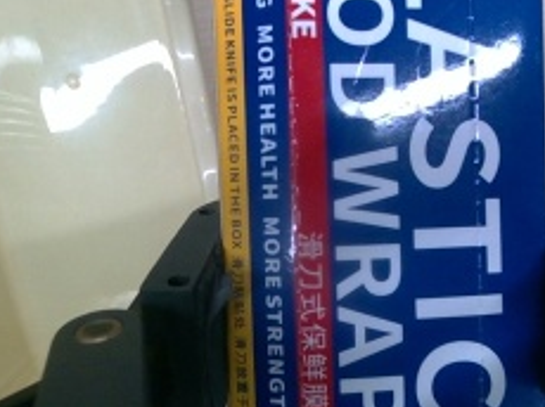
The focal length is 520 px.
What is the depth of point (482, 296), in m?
0.084
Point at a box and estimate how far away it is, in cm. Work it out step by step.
Location: (380, 13)
Edge pixels: (223, 205), (542, 199)
Span in pixels = sqrt((542 - 223)**2 + (205 - 199)**2) = 319 px
Real span ~ 5.3 cm
Depth = focal length * real span / span in pixels = 520 * 5.3 / 319 = 8.6 cm
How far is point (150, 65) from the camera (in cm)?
33.0
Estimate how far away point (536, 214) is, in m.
0.085
